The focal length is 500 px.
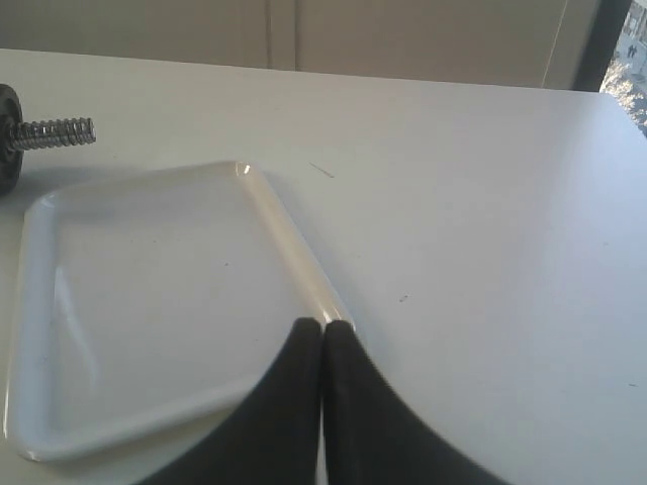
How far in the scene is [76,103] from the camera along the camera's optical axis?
0.612 m

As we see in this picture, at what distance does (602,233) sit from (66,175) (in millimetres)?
487

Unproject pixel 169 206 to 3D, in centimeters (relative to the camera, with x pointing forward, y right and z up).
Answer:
(44.2, -13.5, 1.3)

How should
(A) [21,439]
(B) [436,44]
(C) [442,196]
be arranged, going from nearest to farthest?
1. (A) [21,439]
2. (C) [442,196]
3. (B) [436,44]

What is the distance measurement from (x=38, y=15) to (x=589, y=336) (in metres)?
1.057

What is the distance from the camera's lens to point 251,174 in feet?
1.572

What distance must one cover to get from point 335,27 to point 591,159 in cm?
54.4

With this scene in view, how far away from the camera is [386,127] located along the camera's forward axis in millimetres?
569

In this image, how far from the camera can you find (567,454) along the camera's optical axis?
268 millimetres

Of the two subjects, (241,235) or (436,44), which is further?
(436,44)

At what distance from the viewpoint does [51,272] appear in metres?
0.374

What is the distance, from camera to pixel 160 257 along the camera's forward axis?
1.281ft

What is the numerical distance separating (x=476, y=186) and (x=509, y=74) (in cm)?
57.9

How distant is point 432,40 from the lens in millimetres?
916

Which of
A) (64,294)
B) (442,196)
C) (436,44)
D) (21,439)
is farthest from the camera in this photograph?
(436,44)

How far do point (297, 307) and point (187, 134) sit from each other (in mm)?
289

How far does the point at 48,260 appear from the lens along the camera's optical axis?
38.4 cm

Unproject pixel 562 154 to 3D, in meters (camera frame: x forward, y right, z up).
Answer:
(0.523, 0.251, 0.070)

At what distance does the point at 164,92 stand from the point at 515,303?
1.630 ft

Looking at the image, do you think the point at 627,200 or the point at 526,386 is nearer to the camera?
the point at 526,386

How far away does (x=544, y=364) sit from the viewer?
0.314 meters

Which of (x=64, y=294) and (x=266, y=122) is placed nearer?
(x=64, y=294)

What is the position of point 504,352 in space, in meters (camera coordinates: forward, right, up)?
(0.321, 0.117, -0.084)
